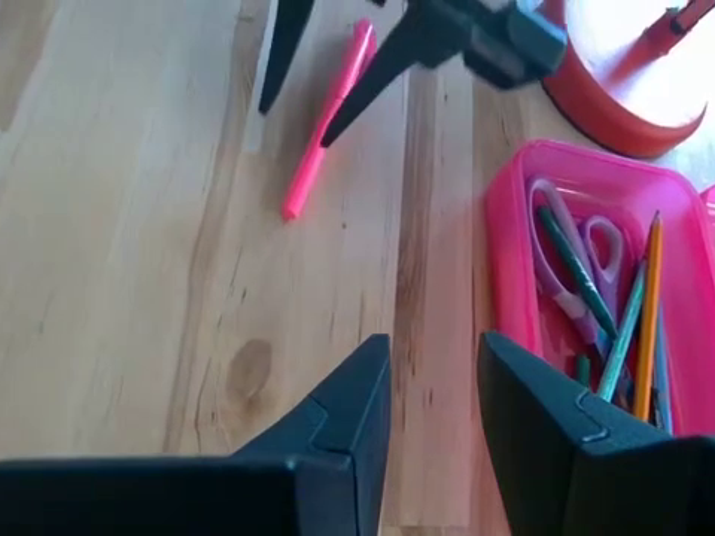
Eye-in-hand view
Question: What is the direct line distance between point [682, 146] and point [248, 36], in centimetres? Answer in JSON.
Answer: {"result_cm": 32.1}

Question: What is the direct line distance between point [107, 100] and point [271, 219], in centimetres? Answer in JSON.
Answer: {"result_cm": 9.1}

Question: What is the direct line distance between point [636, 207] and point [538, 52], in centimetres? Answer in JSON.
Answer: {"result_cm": 16.4}

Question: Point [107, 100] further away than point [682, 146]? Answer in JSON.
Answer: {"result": false}

